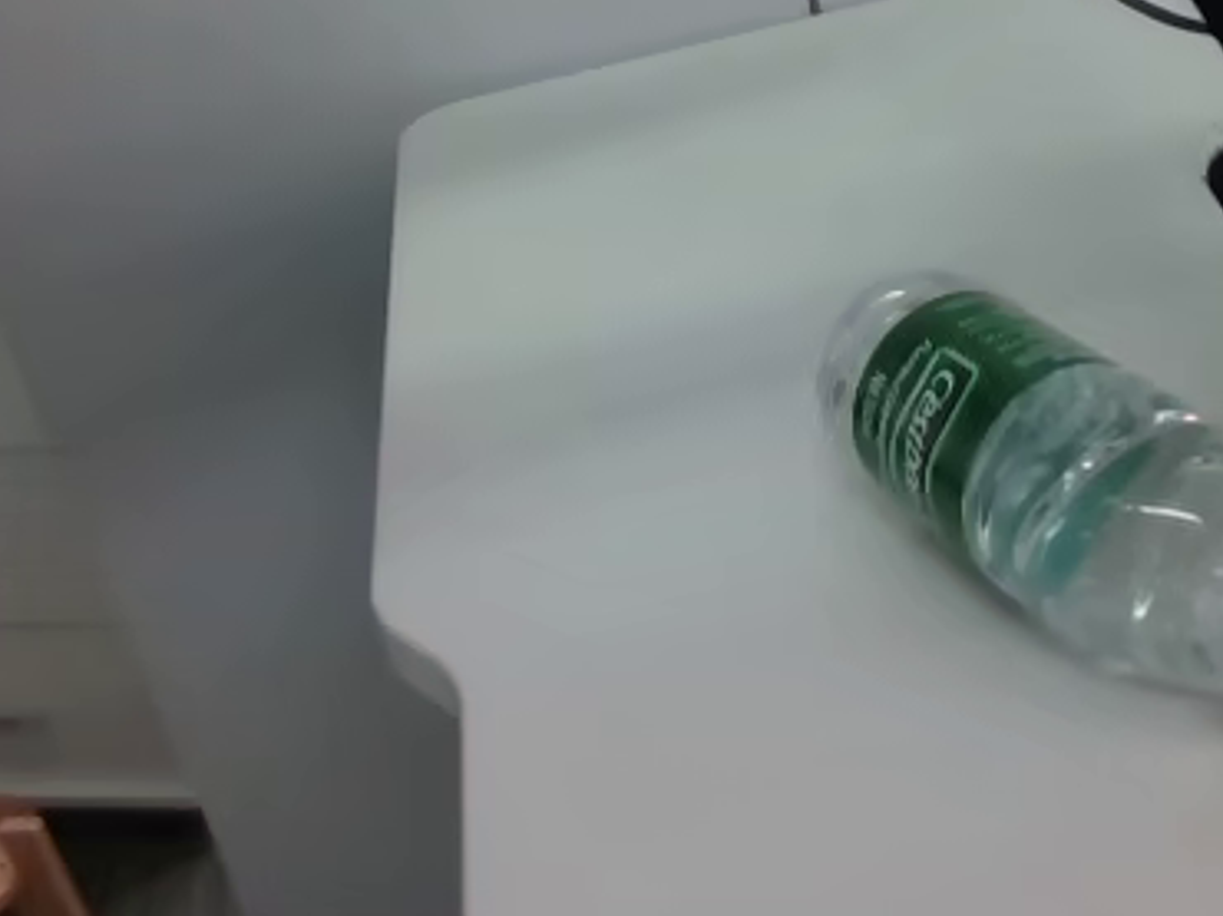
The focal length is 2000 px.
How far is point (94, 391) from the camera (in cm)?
94.5
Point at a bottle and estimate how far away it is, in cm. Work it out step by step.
Position in the image: (1059, 474)
Opposite edges: (1032, 612), (1196, 413)
Size in the image = √((1196 − 1032)² + (612 − 413)²) = 258 px
Actual size ≈ 5.9 cm
Distance = focal length × actual size ÷ size in the image = 2000 × 5.9 ÷ 258 = 45.7 cm
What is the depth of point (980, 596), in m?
0.50
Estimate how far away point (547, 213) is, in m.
0.78
